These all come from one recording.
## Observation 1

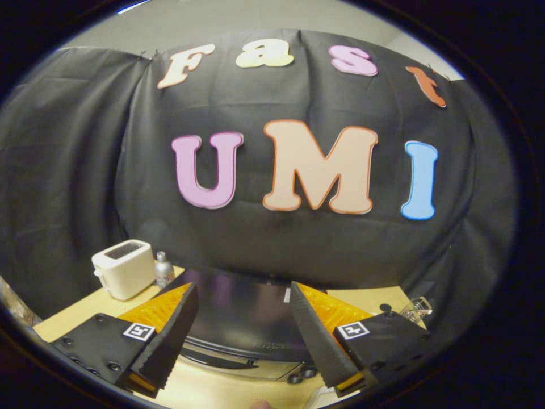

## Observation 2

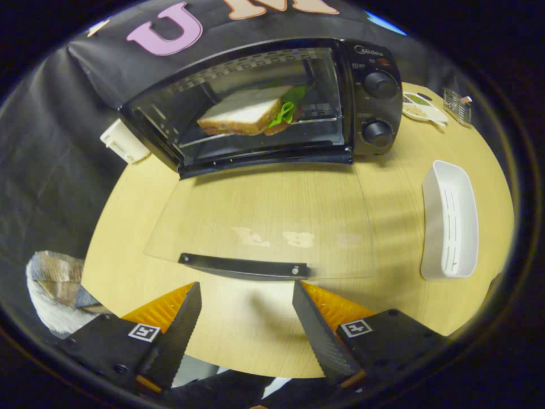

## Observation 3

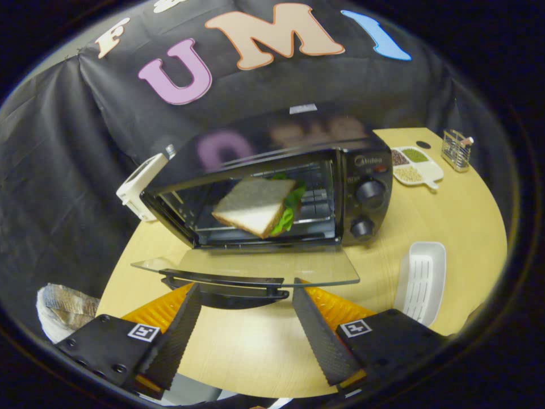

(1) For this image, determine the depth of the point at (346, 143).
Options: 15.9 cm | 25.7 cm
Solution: 15.9 cm
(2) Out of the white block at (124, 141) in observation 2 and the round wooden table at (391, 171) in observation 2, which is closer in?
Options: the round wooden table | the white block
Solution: the round wooden table
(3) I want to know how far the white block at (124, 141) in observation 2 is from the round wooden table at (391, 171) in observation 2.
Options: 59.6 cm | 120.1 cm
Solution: 59.6 cm
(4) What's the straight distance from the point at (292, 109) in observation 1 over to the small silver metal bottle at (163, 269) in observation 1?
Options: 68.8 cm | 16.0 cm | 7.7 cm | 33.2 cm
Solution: 68.8 cm
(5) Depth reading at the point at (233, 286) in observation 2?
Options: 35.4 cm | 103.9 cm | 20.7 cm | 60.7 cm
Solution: 20.7 cm
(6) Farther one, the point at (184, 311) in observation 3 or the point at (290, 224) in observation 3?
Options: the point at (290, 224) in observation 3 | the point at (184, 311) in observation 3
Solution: the point at (290, 224) in observation 3
